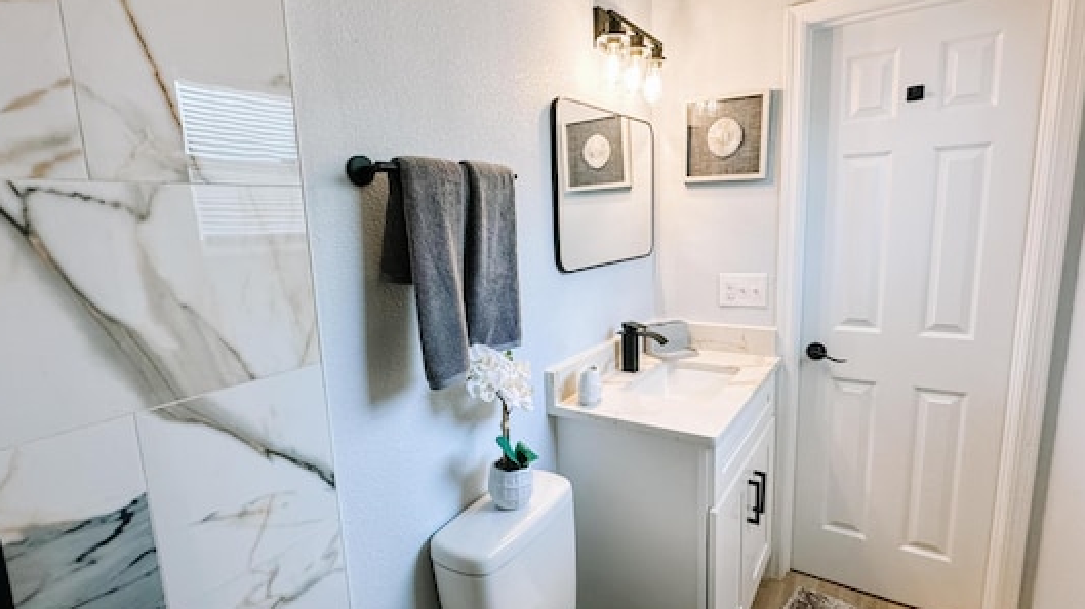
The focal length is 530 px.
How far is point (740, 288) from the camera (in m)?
2.00
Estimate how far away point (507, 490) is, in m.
1.23
